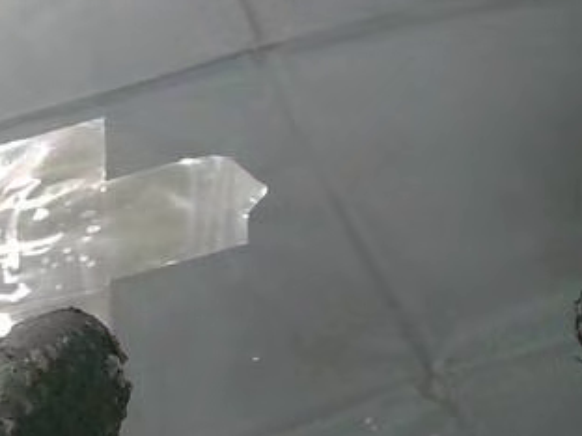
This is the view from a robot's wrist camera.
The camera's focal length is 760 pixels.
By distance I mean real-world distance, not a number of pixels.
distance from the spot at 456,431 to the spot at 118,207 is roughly 15.1 cm
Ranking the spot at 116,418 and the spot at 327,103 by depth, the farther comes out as the spot at 327,103.
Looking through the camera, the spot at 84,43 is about 38.3 cm away.
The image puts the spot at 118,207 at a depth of 27.4 cm.
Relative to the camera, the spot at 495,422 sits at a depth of 17.6 cm.
